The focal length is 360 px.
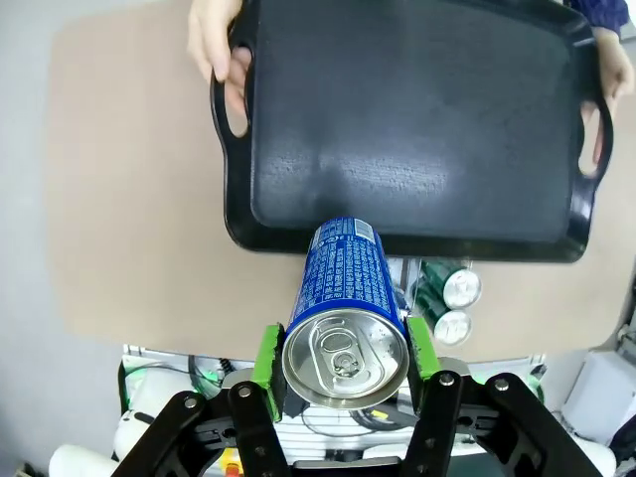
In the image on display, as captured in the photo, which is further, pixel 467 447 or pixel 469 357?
pixel 467 447

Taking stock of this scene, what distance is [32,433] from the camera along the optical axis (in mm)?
1863

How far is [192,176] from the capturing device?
516 millimetres

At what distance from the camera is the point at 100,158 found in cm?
50.6

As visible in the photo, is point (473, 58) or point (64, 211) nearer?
point (473, 58)

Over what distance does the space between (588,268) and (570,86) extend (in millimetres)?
417

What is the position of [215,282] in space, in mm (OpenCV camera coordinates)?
(-163, 63, 558)

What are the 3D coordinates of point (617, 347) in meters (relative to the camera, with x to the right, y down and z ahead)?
(1.878, 0.652, 1.617)

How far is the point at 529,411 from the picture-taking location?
0.082 metres

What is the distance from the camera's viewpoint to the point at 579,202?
1.093 ft

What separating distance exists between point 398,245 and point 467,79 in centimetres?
18.1

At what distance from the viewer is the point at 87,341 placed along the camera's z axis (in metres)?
1.618

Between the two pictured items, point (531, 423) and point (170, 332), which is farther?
point (170, 332)

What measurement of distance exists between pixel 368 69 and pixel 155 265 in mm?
443

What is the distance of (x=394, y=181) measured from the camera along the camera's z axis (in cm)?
33.4

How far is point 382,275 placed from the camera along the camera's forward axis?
165mm

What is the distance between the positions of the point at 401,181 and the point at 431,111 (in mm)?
75
